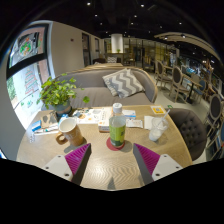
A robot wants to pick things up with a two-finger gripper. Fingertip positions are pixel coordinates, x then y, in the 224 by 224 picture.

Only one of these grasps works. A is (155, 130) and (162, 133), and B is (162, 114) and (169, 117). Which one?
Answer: B

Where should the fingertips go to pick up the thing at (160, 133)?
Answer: [[162, 114], [169, 117]]

